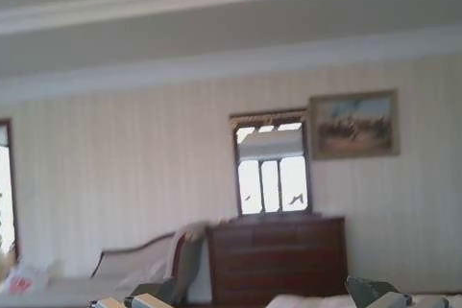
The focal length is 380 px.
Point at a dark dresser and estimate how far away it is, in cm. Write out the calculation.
Location: (278, 260)
Edges: (210, 265), (346, 256)
Size in the image = √((346 - 210)² + (265 - 256)²) = 136 px
Actual size ≈ 114.2 cm
Distance = focal length · actual size / size in the image = 380 · 114.2 / 136 = 319.1 cm
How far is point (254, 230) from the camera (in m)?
3.200
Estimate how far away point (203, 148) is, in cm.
372.7
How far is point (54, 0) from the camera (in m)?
2.686
